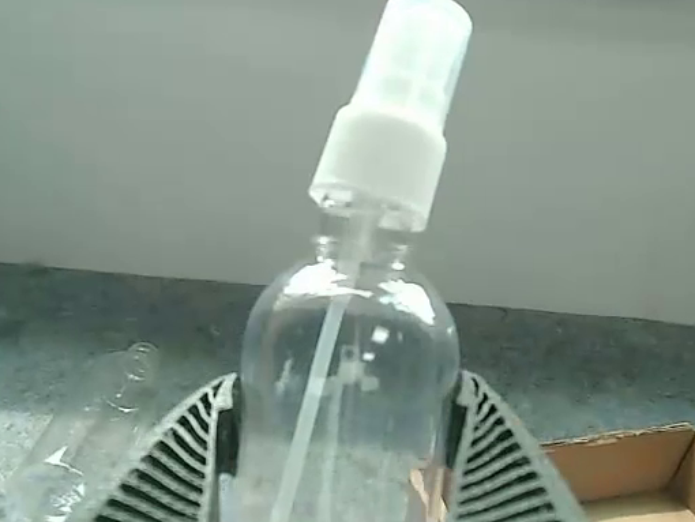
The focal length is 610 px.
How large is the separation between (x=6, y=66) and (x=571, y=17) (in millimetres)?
381

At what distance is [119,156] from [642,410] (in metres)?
0.400

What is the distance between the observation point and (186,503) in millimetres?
89

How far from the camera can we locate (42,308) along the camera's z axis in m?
0.447

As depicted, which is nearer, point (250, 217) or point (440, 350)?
point (440, 350)

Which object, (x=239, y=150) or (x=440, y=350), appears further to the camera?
(x=239, y=150)

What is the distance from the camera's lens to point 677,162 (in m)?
0.430

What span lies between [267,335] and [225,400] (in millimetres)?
15

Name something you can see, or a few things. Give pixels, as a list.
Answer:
- clear capped bottle (342, 341)

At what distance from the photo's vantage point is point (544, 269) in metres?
0.472

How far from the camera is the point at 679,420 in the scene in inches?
15.01

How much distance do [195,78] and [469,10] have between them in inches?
7.42

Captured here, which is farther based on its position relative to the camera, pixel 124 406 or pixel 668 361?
pixel 668 361

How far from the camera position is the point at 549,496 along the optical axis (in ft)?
0.287

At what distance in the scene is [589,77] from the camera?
40.9cm

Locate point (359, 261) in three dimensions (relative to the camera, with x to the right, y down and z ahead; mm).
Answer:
(2, 0, 107)

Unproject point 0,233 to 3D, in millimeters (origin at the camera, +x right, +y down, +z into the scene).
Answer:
(-273, -21, 489)

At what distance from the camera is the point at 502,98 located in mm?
419
